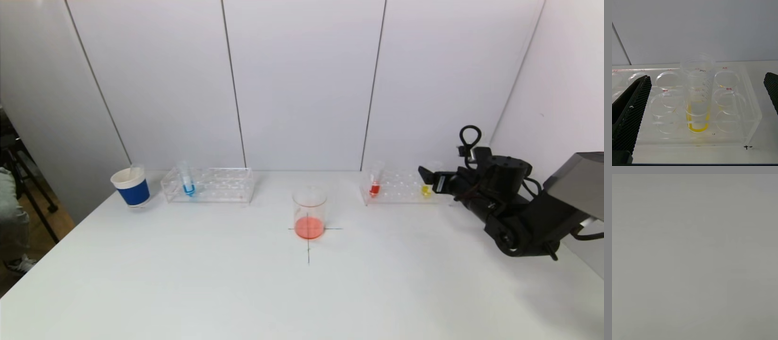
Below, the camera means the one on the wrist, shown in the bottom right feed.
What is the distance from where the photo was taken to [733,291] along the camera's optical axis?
0.29 meters

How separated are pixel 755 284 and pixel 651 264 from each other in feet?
0.31

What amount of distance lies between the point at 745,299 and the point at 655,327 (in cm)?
7.9

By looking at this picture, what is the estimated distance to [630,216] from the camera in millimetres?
368

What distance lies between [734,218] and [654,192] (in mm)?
104

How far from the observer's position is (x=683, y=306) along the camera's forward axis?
274 millimetres

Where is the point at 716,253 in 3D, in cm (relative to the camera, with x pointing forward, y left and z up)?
(32.9, -1.9, 0.3)

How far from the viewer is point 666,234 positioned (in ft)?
1.14

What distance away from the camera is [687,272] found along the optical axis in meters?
0.30

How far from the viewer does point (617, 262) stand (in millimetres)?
308

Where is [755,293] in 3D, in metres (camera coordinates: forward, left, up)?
(0.292, -0.049, -0.031)

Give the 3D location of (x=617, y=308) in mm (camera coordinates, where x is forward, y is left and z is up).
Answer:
(266, 64, -42)

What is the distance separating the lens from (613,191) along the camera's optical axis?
408 mm

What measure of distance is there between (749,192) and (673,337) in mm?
235

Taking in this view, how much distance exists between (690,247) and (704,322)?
0.303ft

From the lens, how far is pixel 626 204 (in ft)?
1.26

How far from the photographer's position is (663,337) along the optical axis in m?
0.25
